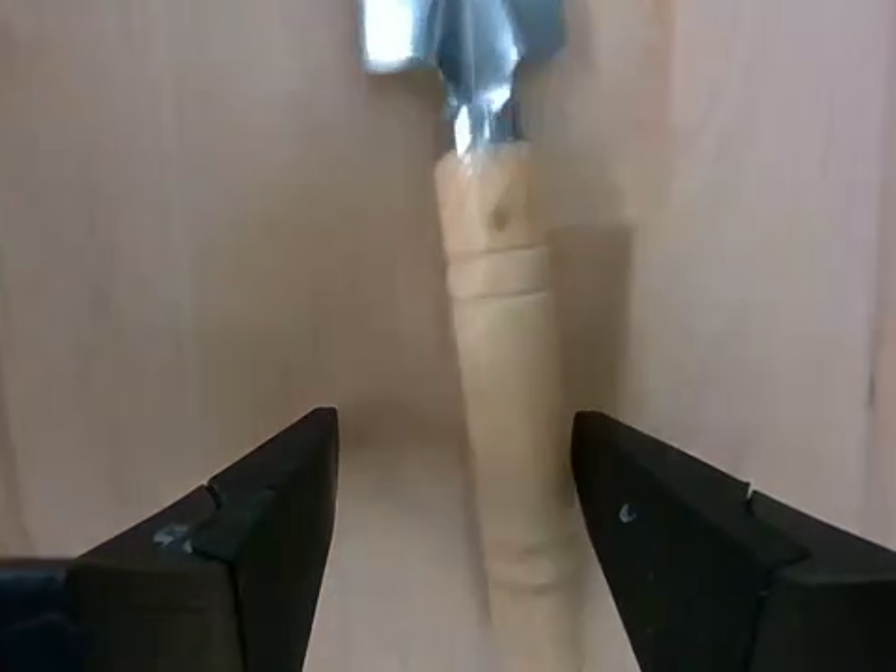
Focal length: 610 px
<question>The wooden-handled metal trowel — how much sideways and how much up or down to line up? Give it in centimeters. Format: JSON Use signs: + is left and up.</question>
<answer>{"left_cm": -0.2, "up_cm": 6.9}</answer>
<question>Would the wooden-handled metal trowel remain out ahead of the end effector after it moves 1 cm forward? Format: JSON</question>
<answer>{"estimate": true}</answer>
